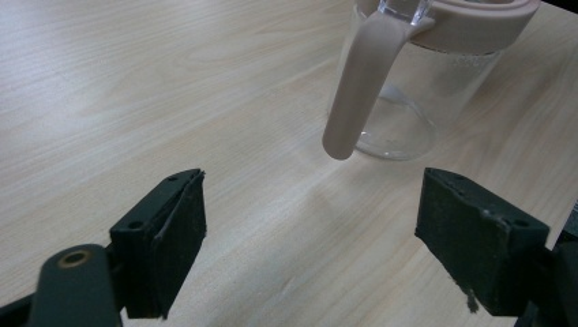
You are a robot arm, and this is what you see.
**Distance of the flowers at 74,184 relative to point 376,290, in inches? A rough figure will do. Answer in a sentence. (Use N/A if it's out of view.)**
N/A

**Give a pixel on a jug, and its distance along the optical axis in inches. (Use N/A if it's out of view.)**
409,108, 6 inches

